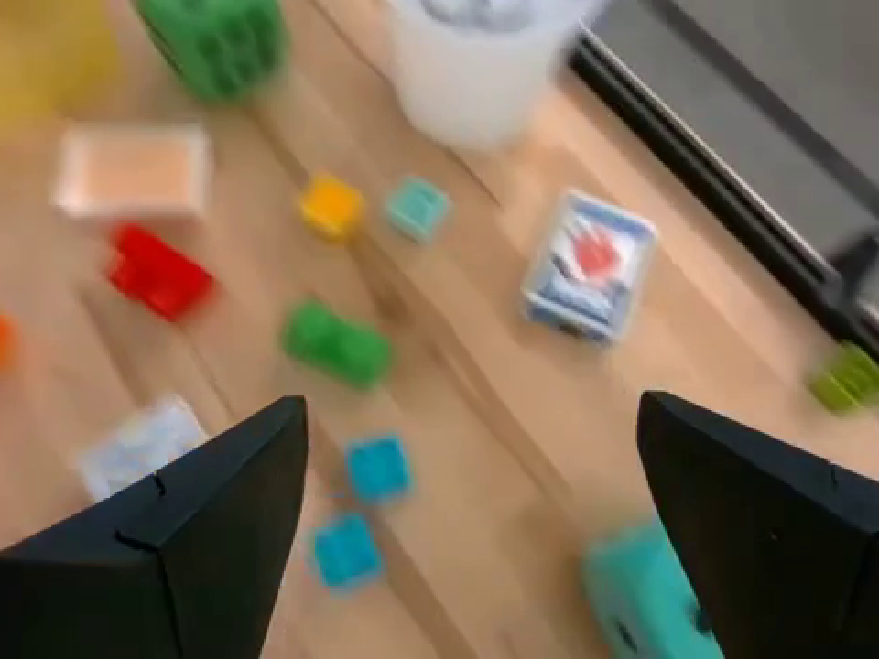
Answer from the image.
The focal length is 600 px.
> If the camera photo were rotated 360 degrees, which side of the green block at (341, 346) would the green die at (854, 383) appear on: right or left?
right
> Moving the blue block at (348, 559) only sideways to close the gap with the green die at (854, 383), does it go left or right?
right
